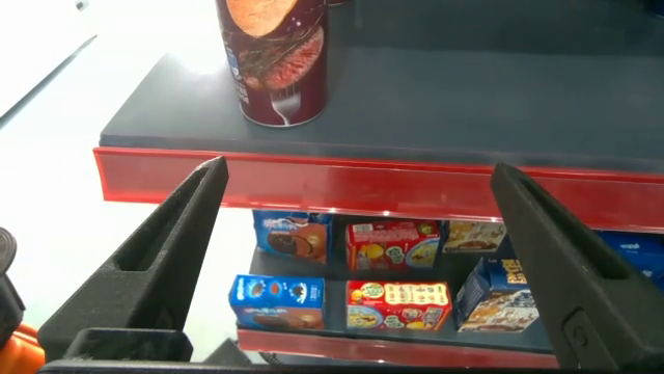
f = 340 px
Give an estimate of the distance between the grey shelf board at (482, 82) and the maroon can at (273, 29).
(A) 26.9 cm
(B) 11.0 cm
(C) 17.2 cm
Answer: C
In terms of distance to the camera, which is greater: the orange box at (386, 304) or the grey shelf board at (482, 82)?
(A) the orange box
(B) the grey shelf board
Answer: A
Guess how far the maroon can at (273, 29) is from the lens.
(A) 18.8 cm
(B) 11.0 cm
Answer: A
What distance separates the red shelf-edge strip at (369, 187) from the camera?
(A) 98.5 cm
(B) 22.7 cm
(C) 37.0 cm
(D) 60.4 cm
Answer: B
